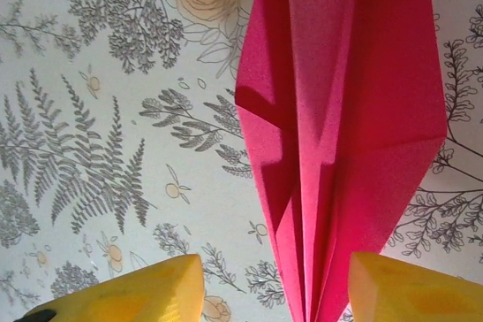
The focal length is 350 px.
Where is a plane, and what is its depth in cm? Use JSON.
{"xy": [340, 95], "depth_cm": 10.0}
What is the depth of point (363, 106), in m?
0.097
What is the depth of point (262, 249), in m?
0.158
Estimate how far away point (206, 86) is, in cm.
15.5
